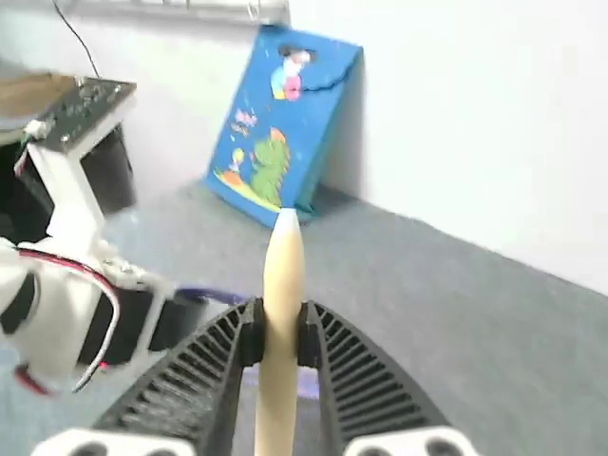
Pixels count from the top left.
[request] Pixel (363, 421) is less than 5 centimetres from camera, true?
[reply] Nope.
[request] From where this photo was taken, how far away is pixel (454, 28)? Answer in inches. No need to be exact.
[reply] 18 inches.
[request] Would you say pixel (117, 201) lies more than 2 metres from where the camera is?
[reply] Nope.
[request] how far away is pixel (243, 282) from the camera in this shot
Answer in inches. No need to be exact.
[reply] 20 inches.
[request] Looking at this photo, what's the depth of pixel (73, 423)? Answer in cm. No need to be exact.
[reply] 37 centimetres.
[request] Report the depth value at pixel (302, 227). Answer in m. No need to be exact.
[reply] 0.60 metres.
